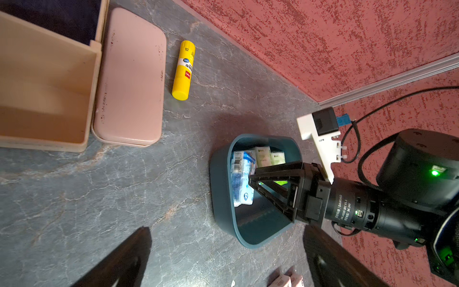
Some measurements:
> Work out how far left or right the yellow tube is from the claw. No need to be exact. Use a full sentence.
Laterally, the yellow tube lies away from the gripper tips by 7 cm left.
> how far do the fingers have to go forward to get to the yellow tube
No need to be exact. Use a full sentence.
Projected onto the approach axis, the distance from the fingertips to the yellow tube comes to 20 cm.
> Could you work out how far sideways the hand must move to line up with the storage box seen at (50, 66)? No need to be exact. Use a full sentence.
To line the gripper up with the storage box seen at (50, 66), it needs to move 15 cm left.
